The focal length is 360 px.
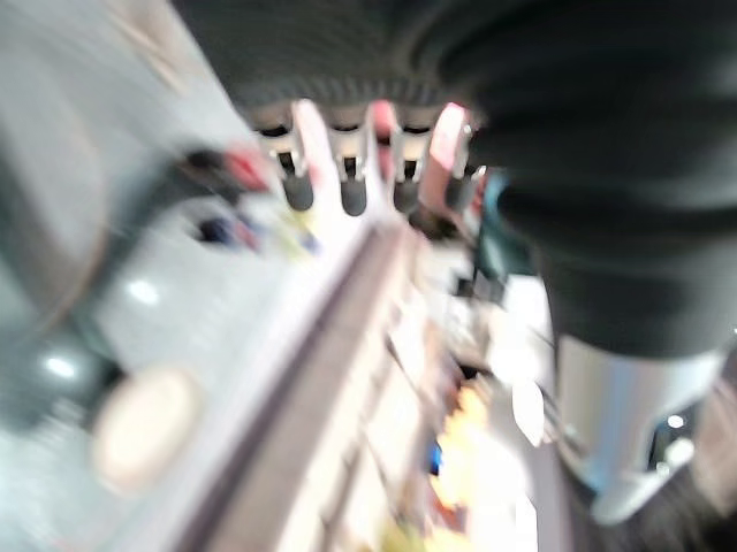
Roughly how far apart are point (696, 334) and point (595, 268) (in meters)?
0.03

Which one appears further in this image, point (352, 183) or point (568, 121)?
point (352, 183)

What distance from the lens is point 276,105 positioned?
79 millimetres

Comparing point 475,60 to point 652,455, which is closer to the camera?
point 475,60

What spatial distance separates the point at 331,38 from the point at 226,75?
26 millimetres

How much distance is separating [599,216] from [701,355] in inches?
2.30

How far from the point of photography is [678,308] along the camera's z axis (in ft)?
0.23

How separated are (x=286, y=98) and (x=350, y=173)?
0.07 m

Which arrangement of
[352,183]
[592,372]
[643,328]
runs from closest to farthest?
1. [643,328]
2. [592,372]
3. [352,183]

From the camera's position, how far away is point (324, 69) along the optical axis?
6.4cm

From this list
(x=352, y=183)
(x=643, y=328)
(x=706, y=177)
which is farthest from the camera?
(x=352, y=183)

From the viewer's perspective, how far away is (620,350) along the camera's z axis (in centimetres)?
8.3

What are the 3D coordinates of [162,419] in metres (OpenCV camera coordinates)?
(-0.366, 0.209, 0.624)

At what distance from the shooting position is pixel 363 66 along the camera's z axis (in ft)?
0.20

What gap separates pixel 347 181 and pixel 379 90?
3.18 inches

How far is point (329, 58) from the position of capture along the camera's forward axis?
0.06 m

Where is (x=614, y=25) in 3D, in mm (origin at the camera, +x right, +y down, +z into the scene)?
(23, -26, 34)

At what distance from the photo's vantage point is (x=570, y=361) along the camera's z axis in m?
0.10

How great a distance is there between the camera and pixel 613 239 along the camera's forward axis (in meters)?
0.06

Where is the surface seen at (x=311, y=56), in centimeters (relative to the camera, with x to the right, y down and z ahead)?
(-1.1, -4.1, 6.0)

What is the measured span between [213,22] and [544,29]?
4.7 cm

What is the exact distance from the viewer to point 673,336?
0.246ft

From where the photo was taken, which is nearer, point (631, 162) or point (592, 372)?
point (631, 162)
